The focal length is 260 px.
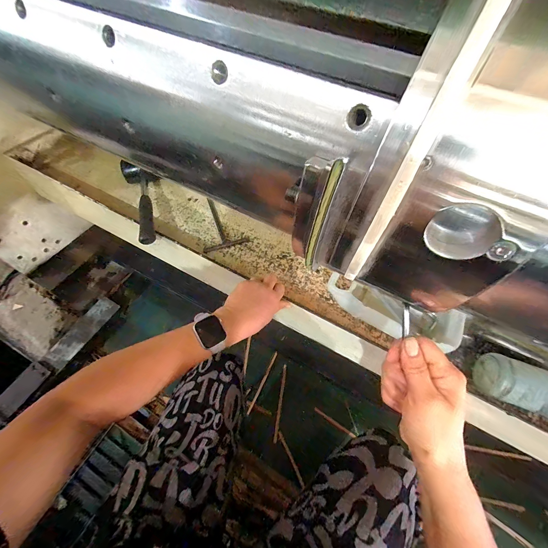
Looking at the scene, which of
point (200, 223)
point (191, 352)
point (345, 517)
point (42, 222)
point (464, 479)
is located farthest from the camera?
point (42, 222)

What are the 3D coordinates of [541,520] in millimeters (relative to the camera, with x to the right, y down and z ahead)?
(673, 622, 647)

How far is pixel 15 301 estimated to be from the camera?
0.853 meters

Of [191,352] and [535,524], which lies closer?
[191,352]

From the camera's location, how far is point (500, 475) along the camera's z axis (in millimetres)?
694

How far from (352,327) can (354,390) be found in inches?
15.39

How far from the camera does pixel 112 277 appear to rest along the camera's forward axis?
88.4 centimetres

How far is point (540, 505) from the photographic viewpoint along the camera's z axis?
66.0 centimetres

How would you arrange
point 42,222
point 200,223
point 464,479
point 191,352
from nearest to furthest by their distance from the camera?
point 464,479 → point 191,352 → point 200,223 → point 42,222

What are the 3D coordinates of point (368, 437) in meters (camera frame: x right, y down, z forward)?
(0.184, 0.318, 0.498)

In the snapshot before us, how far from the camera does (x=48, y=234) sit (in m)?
0.759

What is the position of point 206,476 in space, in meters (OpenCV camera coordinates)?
(-0.122, 0.366, 0.465)

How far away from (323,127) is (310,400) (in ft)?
2.602

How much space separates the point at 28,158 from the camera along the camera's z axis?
2.110 feet

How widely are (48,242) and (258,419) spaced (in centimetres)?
82.0

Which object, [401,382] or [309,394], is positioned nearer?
[401,382]

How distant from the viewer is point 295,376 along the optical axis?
81.5cm

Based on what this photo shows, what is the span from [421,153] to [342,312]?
1.280 ft

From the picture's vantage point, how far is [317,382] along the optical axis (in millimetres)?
802

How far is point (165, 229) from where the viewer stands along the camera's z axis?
0.581m

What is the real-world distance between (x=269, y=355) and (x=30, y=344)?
0.719m

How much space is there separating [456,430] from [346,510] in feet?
1.026
